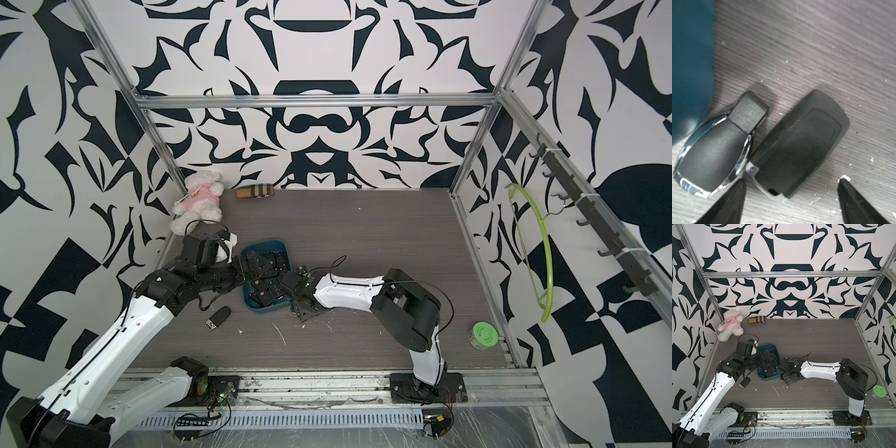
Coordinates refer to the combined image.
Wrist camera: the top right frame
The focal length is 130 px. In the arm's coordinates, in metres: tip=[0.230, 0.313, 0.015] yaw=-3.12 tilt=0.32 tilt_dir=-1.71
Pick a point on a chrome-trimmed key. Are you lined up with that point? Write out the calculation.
Chrome-trimmed key: pixel (713, 153)
Going straight down, the gripper lands at: (797, 184)
Error right in the image ≈ -0.051 m
Error up in the image ≈ 0.030 m
Image right, in the arm's axes = (cos(yaw), sin(yaw)) = (cos(-3.12), sin(-3.12)) = (-1.000, -0.022)
Image up, in the arm's axes = (-sin(yaw), cos(yaw)) = (0.022, -1.000)
Move = error right × image right + error up × image up = -0.051 × (-1.000, -0.022) + 0.030 × (0.022, -1.000) = (0.052, -0.029) m
New position = tip + move = (0.230, 0.313) + (0.052, -0.029) = (0.282, 0.284) m
Distance to move = √(0.052² + (-0.029)²) = 0.060 m
Lined up (within 0.02 m)? 0.060 ≥ 0.02, so no
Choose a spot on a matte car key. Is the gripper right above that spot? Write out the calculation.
Matte car key: pixel (797, 143)
Going straight down, the gripper lands at: (797, 184)
Error right in the image ≈ -0.001 m
Error up in the image ≈ 0.035 m
Image right, in the arm's axes = (cos(yaw), sin(yaw)) = (cos(-3.12), sin(-3.12)) = (-1.000, -0.022)
Image up, in the arm's axes = (-sin(yaw), cos(yaw)) = (0.022, -1.000)
Move = error right × image right + error up × image up = -0.001 × (-1.000, -0.022) + 0.035 × (0.022, -1.000) = (0.002, -0.035) m
New position = tip + move = (0.230, 0.313) + (0.002, -0.035) = (0.232, 0.278) m
Distance to move = √(0.002² + (-0.035)²) = 0.035 m
Lined up (within 0.02 m)? 0.035 ≥ 0.02, so no
